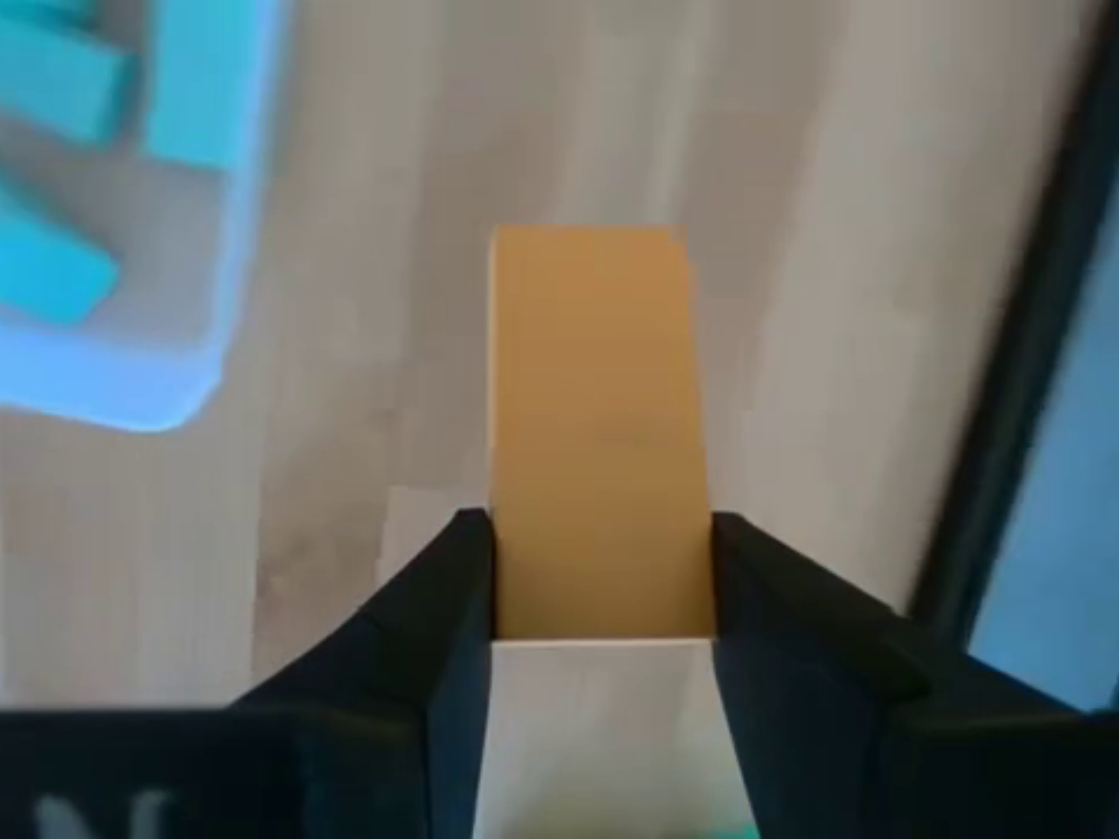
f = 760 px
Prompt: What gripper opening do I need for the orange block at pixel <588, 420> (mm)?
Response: roughly 29 millimeters

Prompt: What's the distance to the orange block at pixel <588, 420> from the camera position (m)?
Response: roughly 0.103 meters

